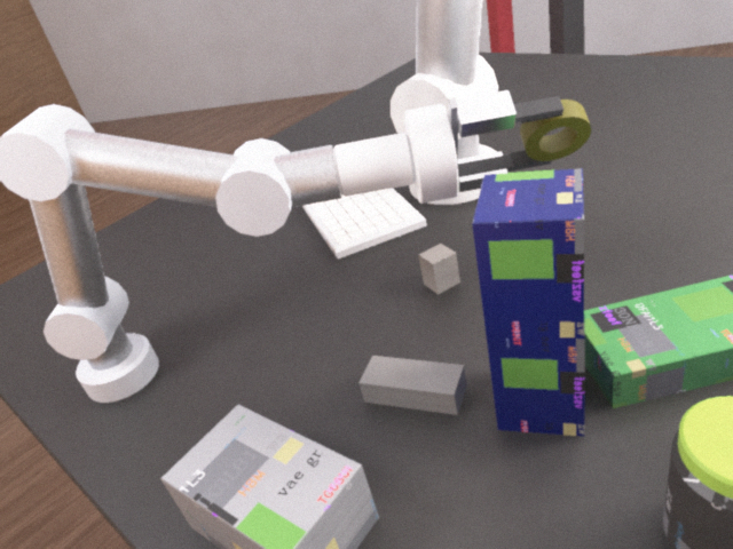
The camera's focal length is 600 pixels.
Query: Tell me: the block at pixel [414, 384] or the box at pixel [534, 297], which is nearer the camera?
Result: the box
Query: Which is further off, the point at [123, 181] or the point at [92, 387]?
Result: the point at [92, 387]
Query: Camera-to-point at [506, 400] range? Spell it out.
Result: forty-nine centimetres
Query: Estimate the camera's range to the point at [42, 279]. Spell it out.
Result: ninety-two centimetres
